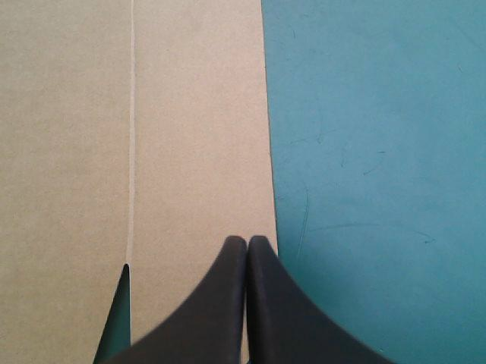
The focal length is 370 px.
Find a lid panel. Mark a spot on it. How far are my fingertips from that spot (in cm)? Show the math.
Where the fingertips would meet: pixel (246, 262), depth: about 12.2 cm
Lid panel: pixel (152, 114), depth: about 27.5 cm
Forward = object depth - fingertip depth = 27.5 - 12.2 = 15.3 cm
Right of the fingertips: about -6.7 cm
Down from the fingertips: about -6.8 cm
Total distance = sqrt(forward^2 + right^2 + down^2) = sqrt(15.3^2 + (-6.7)^2 + (-6.8)^2) = 18.0 cm
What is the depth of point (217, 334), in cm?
6.7
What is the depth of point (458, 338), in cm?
22.8
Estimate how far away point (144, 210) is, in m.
0.262
